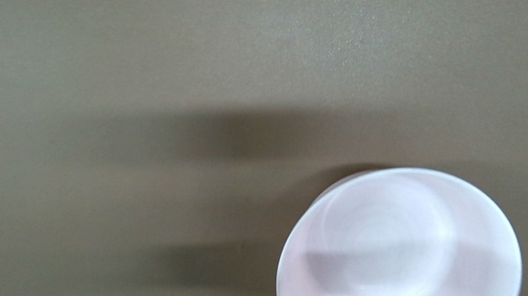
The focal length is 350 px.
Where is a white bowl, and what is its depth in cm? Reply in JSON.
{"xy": [409, 242], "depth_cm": 21.3}
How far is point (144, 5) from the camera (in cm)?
18.7
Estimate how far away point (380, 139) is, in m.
0.20
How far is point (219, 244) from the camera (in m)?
0.22
